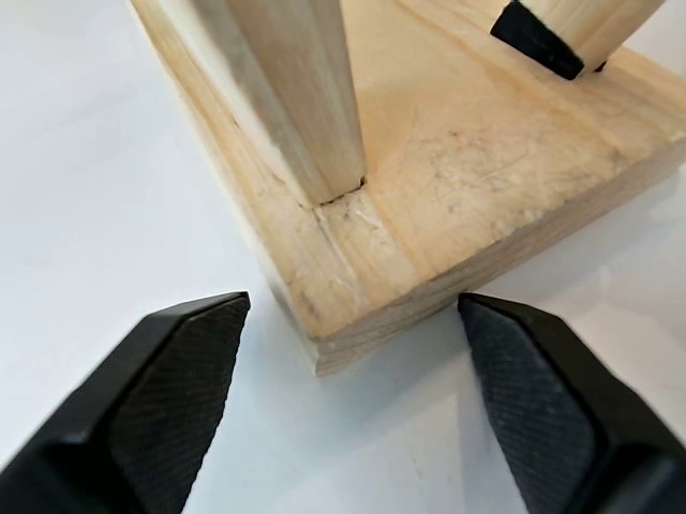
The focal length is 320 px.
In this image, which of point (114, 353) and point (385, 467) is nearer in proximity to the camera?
point (114, 353)

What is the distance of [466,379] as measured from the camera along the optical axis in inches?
3.83

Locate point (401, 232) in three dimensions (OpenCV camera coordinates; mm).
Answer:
(13, -12, 80)

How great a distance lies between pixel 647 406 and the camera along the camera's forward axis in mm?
52

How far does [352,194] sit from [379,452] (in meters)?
0.071

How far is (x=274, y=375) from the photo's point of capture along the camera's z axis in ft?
0.327

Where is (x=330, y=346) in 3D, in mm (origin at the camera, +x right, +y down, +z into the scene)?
(-5, 15, 75)

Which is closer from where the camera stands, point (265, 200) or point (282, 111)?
point (282, 111)

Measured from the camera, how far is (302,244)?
0.079m

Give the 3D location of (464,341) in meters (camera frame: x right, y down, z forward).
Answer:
(0.036, 0.019, 0.101)

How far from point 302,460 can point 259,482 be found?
1.2 cm

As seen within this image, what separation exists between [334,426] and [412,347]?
33mm

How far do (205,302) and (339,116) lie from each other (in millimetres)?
52

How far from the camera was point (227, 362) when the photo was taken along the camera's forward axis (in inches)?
3.23

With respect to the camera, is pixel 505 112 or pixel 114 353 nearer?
pixel 114 353

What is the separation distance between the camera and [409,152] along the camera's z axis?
90 mm

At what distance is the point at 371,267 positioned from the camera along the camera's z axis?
0.076 meters

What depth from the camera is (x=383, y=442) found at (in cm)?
9.1

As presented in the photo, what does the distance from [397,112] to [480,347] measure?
2.82 inches

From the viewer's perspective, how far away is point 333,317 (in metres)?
0.071

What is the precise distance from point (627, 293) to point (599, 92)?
63 millimetres
